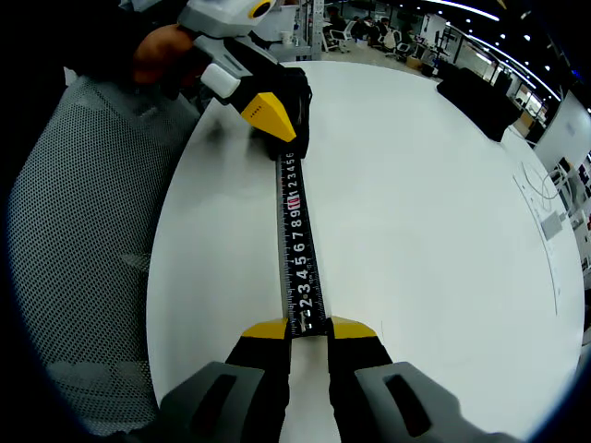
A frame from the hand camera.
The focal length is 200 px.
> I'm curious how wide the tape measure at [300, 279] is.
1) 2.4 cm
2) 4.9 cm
1
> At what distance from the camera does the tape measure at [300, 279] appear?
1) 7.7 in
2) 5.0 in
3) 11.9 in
2
